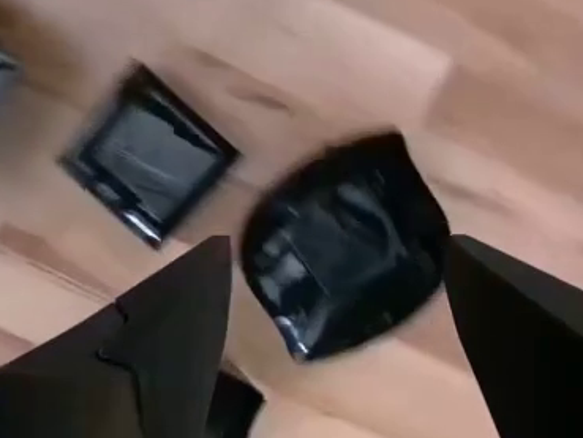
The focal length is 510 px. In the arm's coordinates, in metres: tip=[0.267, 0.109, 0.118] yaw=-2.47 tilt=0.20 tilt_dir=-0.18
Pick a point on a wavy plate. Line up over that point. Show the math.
Wavy plate: pixel (343, 279)
Spot straight below the gripper: (356, 153)
Offset right in the picture: about -0.004 m
Offset up in the picture: about -0.056 m
Picture right, in the arm's axes = (cos(yaw), sin(yaw)) = (cos(-2.47), sin(-2.47)) = (-0.783, -0.622)
Picture up, in the arm's axes = (-sin(yaw), cos(yaw)) = (0.622, -0.783)
Move = offset right * picture right + offset up * picture up = -0.004 * (-0.783, -0.622) + (-0.056) * (0.622, -0.783) = (-0.032, 0.046) m
Target = tip + move = (0.267, 0.109) + (-0.032, 0.046) = (0.235, 0.155) m
Length of the move = sqrt((-0.032)^2 + 0.046^2) = 0.056 m
Lined up already (within 0.02 m)? 0.056 >= 0.02, so no
